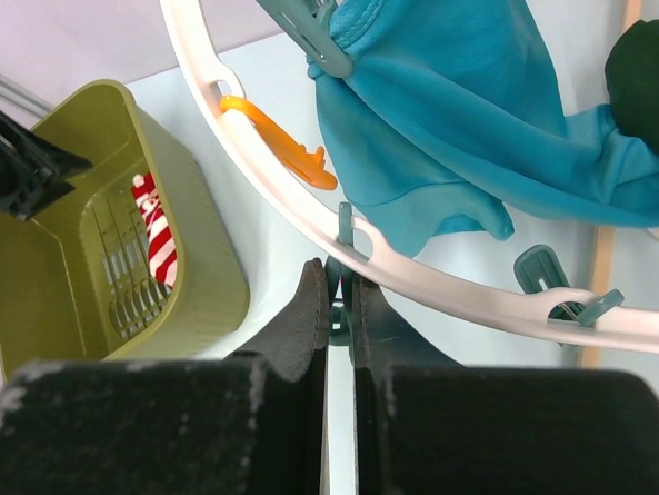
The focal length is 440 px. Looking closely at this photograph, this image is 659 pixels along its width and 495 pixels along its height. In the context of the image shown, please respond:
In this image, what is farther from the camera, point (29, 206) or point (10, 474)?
point (29, 206)

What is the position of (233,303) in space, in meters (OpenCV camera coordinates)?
(-0.127, 0.067, 0.571)

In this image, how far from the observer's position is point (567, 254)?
1.583ft

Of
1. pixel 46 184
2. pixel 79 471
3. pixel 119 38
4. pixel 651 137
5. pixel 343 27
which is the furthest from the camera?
pixel 119 38

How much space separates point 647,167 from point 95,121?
69.4 cm

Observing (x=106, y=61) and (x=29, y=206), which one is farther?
(x=106, y=61)

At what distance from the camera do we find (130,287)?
678 millimetres

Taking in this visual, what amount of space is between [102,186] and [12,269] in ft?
0.65

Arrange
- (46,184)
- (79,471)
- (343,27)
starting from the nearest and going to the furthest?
(79,471) → (343,27) → (46,184)

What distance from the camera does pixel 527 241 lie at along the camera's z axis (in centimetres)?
49.9

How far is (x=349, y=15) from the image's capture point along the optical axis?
0.539ft

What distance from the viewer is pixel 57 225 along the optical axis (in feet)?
2.37

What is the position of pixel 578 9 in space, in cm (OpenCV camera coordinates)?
(29.9, -28.5, 53.6)

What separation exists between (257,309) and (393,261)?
19.57 inches

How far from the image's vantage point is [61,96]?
3.000ft

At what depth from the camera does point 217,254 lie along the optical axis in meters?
0.54

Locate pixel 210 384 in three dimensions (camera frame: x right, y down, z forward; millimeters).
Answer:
(-10, 11, 36)

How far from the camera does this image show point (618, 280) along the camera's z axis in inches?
17.98

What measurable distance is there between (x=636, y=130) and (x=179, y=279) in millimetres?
447

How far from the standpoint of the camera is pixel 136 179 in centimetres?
69.5

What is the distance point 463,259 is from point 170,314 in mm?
326

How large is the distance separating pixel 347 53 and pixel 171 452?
163 mm

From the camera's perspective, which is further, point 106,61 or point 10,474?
point 106,61
